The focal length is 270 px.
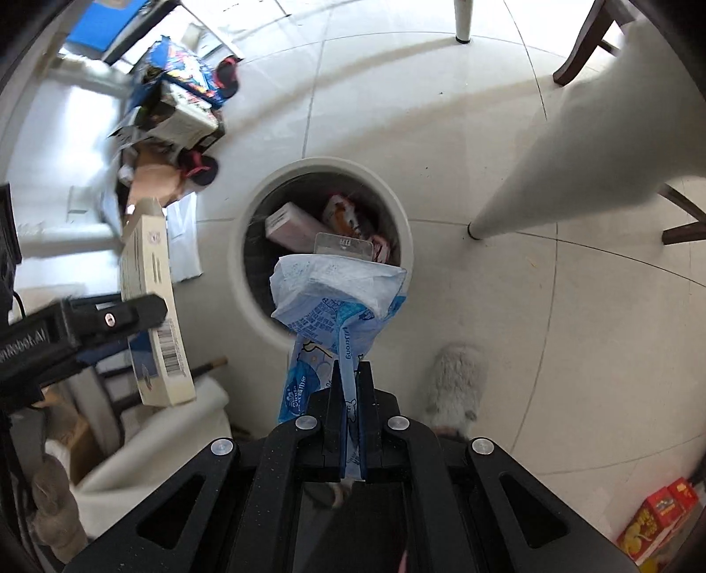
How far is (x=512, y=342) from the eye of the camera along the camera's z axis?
478 millimetres

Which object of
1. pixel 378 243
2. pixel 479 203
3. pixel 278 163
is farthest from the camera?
pixel 278 163

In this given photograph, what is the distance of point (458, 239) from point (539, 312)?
225 millimetres

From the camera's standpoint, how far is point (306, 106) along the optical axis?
56.6 centimetres

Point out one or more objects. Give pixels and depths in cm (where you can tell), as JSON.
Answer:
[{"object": "blue-and-white plastic wrapper", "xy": [336, 300]}, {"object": "pink carton", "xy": [291, 229], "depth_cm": 36.3}, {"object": "red-yellow box", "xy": [658, 516]}]

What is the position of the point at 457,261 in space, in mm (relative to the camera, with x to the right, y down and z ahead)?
(202, -69, 502)

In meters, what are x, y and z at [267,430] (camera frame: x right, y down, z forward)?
(-0.239, 0.372, 0.666)

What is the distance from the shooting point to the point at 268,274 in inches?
15.51

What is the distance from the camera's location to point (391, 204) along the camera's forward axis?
276mm

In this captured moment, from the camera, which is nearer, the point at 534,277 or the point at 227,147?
the point at 534,277

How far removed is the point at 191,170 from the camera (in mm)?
642

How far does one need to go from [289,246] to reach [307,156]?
12.40 inches

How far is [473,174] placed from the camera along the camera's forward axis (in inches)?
18.73

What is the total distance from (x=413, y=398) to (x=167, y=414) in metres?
0.54

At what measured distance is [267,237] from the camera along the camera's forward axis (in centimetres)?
36.9

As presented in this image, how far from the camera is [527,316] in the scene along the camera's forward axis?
466mm

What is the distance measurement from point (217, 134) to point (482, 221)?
741mm

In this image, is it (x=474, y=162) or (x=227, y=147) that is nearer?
(x=474, y=162)
